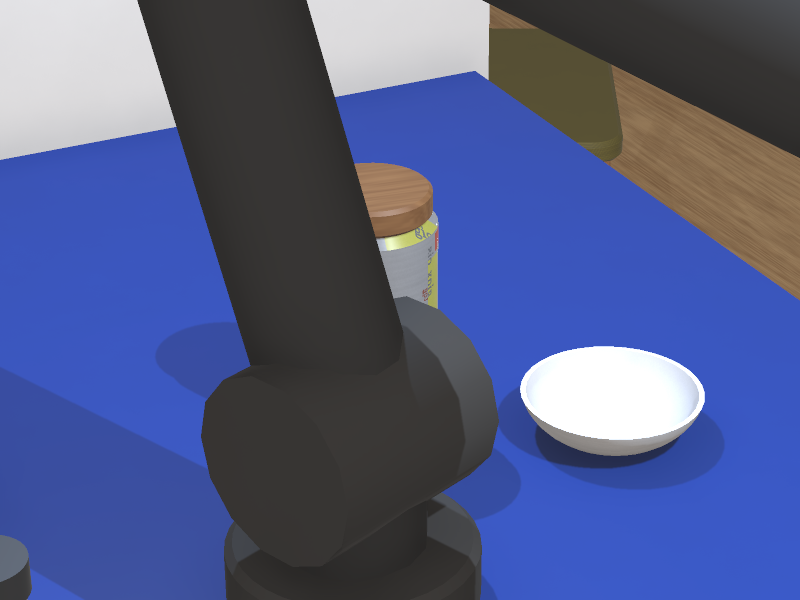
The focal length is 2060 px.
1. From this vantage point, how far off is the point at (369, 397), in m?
~0.917 meters
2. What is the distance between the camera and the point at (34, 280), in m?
~1.307 meters
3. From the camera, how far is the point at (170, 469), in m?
~1.110 meters
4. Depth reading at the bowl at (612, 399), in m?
~1.164 meters
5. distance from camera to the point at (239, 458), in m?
~0.944 meters
